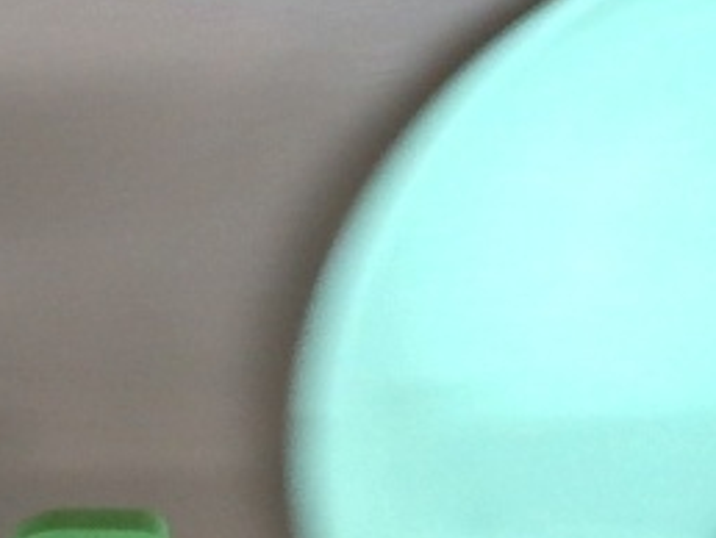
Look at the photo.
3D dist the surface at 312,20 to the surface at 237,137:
3 centimetres
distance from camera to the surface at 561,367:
23 centimetres
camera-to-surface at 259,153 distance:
22 centimetres
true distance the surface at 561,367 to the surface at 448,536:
4 centimetres
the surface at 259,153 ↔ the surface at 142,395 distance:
6 centimetres
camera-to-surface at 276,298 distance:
22 centimetres
